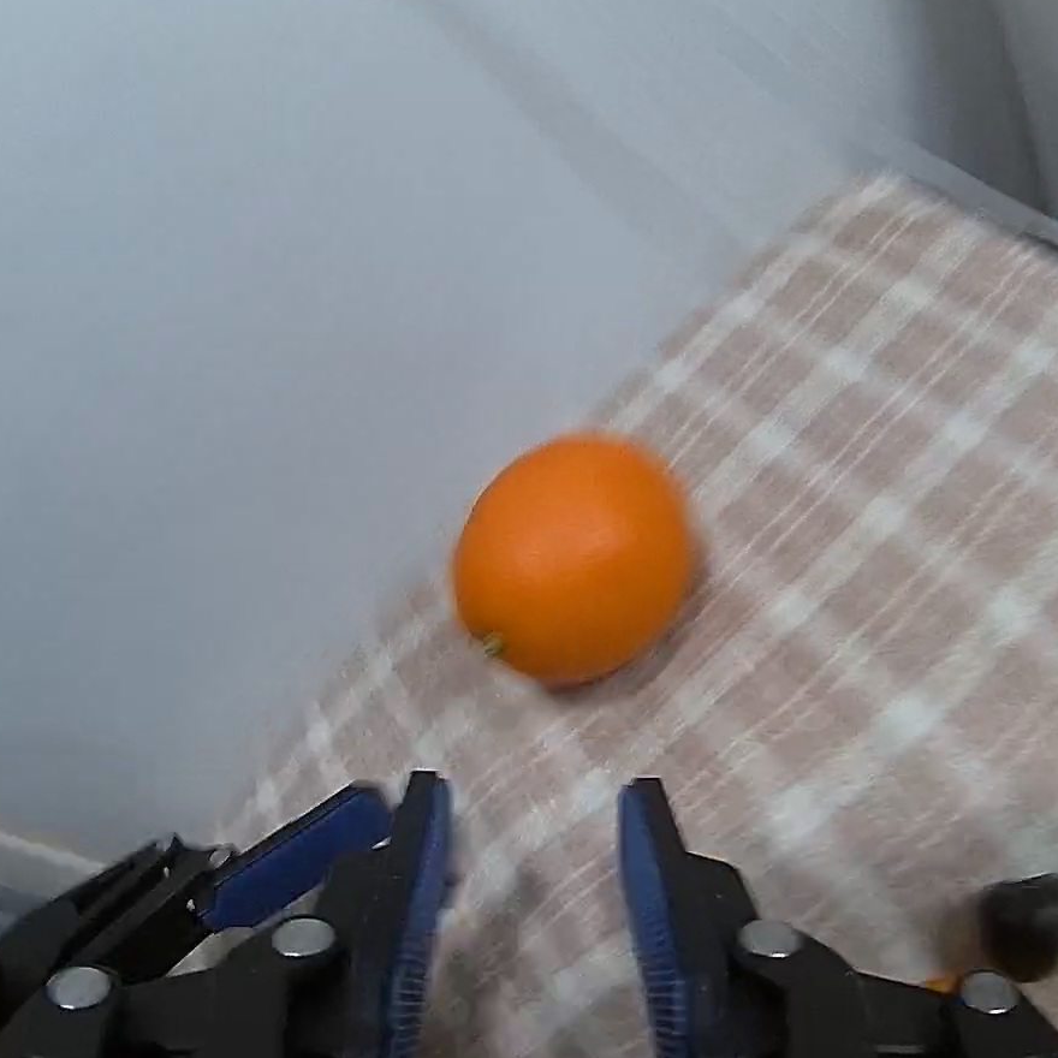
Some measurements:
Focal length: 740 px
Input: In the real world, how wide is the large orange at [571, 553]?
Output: 6.8 cm
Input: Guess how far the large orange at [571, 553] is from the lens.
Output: 18.4 cm
